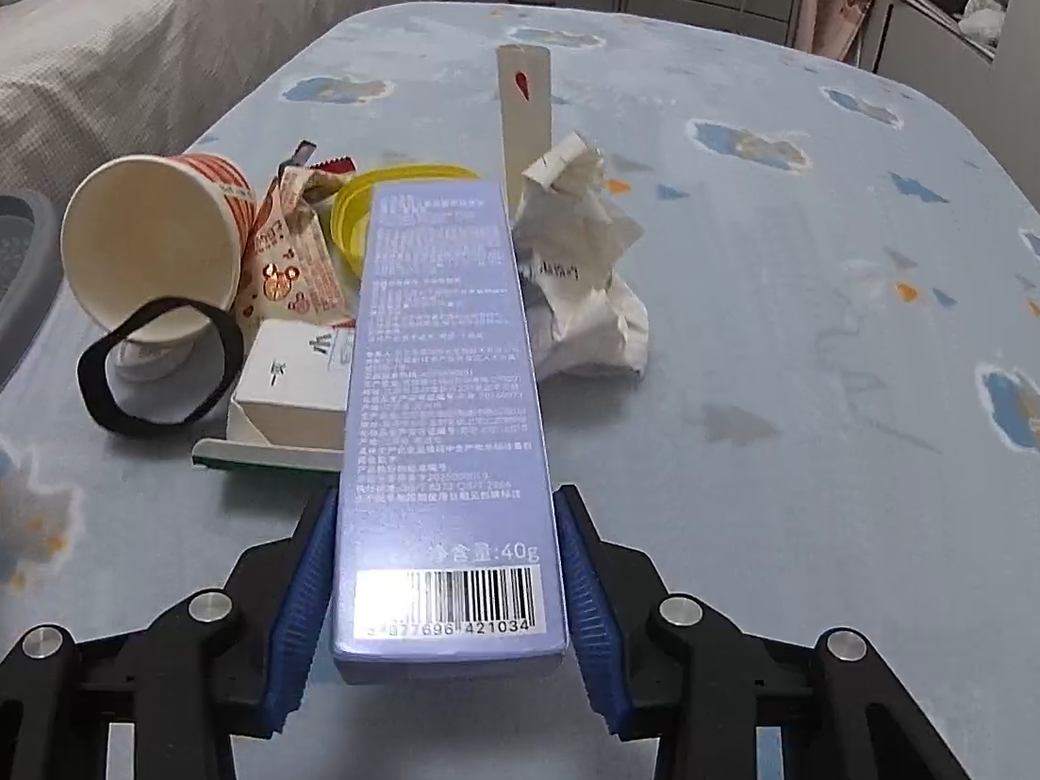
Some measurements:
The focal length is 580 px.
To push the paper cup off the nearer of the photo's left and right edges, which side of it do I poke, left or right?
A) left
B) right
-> B
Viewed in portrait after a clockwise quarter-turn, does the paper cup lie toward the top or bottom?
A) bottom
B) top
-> B
